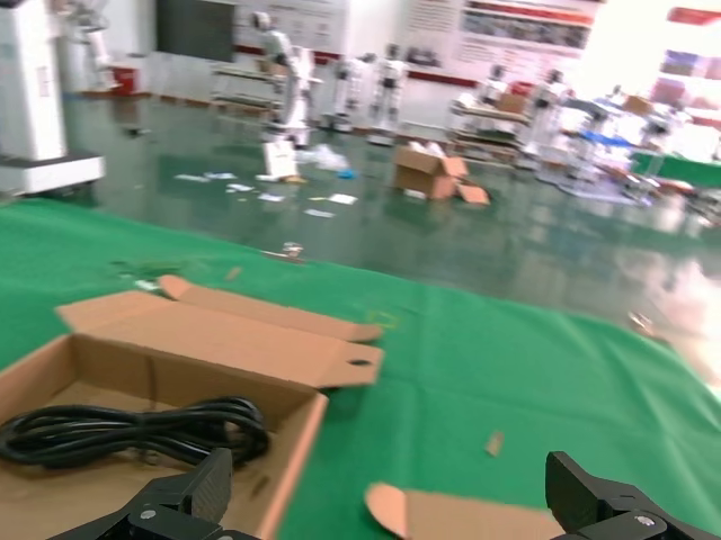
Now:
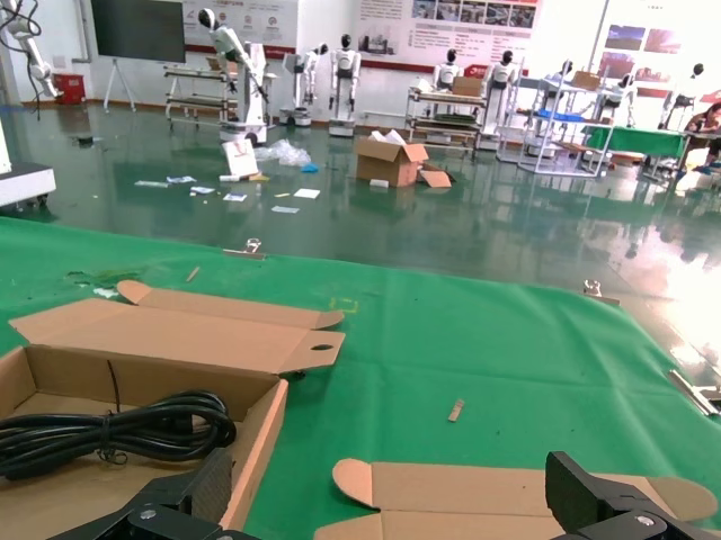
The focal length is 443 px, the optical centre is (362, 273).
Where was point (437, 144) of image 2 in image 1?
[476, 159]
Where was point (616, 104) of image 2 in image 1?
[667, 131]
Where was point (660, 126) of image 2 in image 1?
[713, 157]
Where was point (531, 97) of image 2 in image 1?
[576, 118]
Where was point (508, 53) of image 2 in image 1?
[556, 72]
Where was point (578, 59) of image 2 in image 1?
[629, 82]
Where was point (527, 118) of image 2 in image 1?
[571, 139]
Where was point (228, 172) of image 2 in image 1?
[267, 172]
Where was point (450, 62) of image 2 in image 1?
[495, 78]
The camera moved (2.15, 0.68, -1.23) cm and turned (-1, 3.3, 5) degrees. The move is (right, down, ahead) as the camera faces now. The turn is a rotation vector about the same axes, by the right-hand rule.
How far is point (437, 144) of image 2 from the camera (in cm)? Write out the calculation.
Match in image 1: (476, 159)
Lens distortion: small
Without the rotation = (476, 159) rotated by (1, -3.3, -5) degrees = (439, 144)
Parallax in x = 439 - 437 = 2 px, too small to triangulate
Depth ~ 565.8 cm
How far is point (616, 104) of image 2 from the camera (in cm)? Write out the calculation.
Match in image 1: (667, 131)
Lens distortion: small
Without the rotation = (667, 131) rotated by (1, -3.3, -5) degrees = (619, 103)
Parallax in x = 619 - 616 = 3 px, too small to triangulate
Depth ~ 490.2 cm
